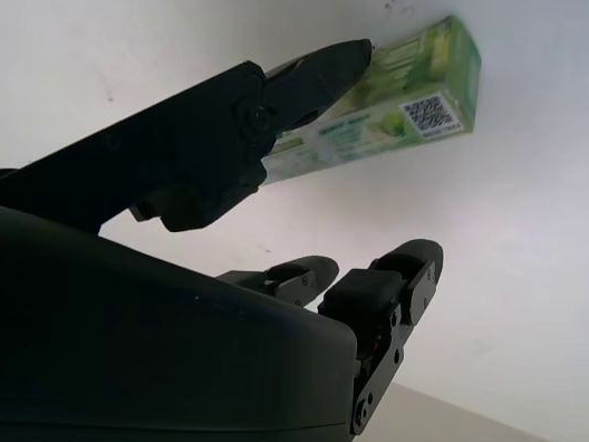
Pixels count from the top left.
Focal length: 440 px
the spot at (350, 240) observed depth - 0.299 metres
the spot at (406, 188) observed depth - 0.231 metres
the spot at (314, 180) observed depth - 0.255 metres
